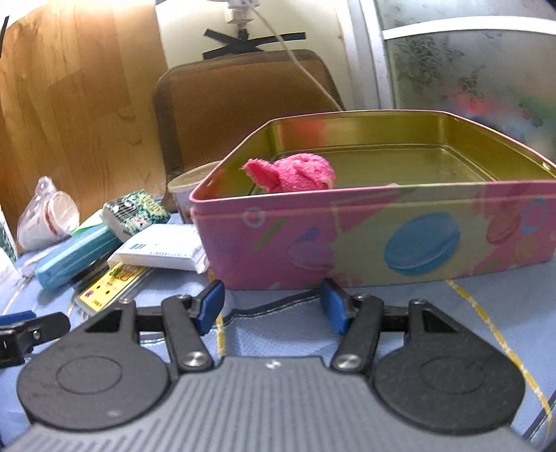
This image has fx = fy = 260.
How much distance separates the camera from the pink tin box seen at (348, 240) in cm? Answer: Approximately 13.8 cm.
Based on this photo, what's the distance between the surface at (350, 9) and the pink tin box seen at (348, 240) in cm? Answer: Approximately 58.3 cm.
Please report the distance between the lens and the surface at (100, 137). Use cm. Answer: Approximately 41.3 cm.
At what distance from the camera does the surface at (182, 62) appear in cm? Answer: Approximately 41.1 cm.
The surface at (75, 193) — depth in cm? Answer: Approximately 43.2 cm.
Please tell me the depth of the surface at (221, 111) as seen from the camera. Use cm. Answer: Approximately 43.4 cm.
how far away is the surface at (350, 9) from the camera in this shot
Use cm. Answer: Approximately 41.5 cm.
